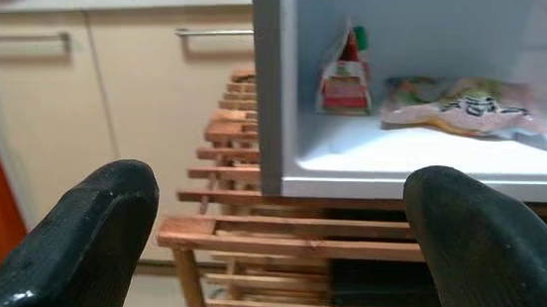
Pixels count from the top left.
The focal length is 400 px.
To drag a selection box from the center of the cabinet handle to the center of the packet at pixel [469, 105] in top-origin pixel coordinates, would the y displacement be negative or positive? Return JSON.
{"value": "positive"}

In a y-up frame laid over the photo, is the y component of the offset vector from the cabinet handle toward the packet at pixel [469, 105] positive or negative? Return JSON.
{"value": "negative"}

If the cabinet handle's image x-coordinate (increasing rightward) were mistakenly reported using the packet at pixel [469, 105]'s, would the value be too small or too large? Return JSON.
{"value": "too large"}

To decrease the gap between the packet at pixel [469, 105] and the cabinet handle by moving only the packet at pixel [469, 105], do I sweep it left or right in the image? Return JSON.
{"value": "left"}

